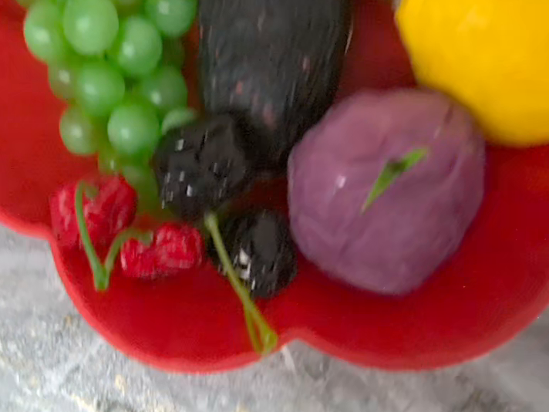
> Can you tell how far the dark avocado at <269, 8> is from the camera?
about 166 mm
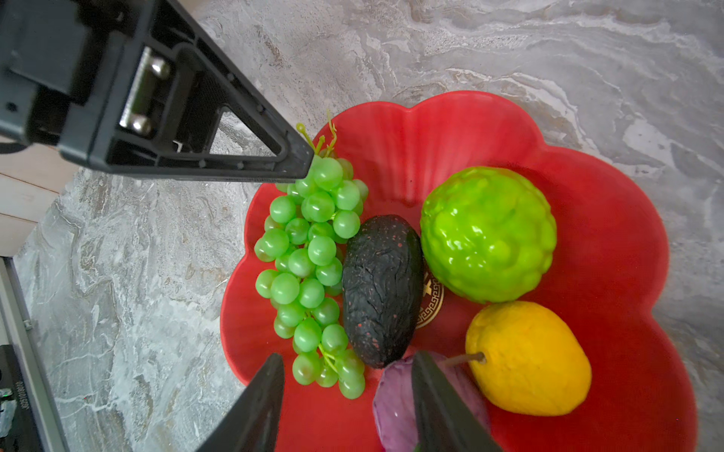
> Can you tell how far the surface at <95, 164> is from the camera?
about 90 mm
